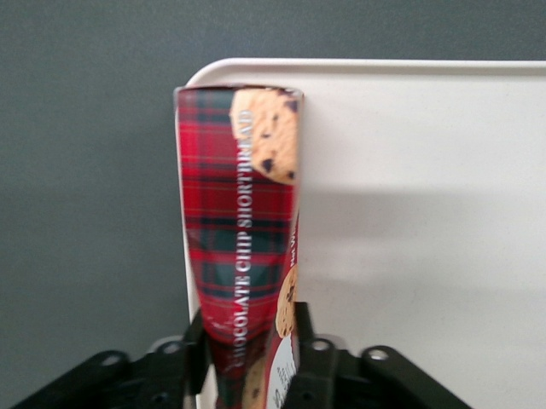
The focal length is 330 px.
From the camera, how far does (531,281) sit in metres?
0.19

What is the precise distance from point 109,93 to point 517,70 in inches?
7.87

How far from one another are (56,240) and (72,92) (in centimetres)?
8.5

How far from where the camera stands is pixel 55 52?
162 mm

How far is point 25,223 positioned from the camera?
0.618 feet

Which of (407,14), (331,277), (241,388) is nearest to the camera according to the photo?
(241,388)

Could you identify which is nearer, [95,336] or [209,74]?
[209,74]

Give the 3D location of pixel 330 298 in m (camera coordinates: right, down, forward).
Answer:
(0.033, 0.053, 0.195)

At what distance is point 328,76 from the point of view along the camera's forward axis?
161 mm

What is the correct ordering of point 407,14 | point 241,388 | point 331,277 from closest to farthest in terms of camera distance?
point 241,388, point 407,14, point 331,277

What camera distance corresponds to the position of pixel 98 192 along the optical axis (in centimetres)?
18.2

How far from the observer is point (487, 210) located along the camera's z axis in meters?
0.18

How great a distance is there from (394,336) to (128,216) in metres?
0.17

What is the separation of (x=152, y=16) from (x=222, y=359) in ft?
0.52

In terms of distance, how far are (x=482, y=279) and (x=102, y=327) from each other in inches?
9.08

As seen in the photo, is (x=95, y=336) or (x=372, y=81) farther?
(x=95, y=336)

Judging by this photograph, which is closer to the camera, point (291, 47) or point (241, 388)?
point (241, 388)

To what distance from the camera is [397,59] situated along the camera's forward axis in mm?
158

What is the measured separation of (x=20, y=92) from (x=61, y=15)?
0.04m

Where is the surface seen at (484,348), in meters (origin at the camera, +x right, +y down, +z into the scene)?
(0.128, 0.086, 0.202)

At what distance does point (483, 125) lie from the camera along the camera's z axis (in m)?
0.17

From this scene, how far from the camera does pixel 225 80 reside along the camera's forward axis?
16.2 cm

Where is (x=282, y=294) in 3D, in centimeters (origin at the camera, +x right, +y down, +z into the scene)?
(0.3, 3.2, 12.5)
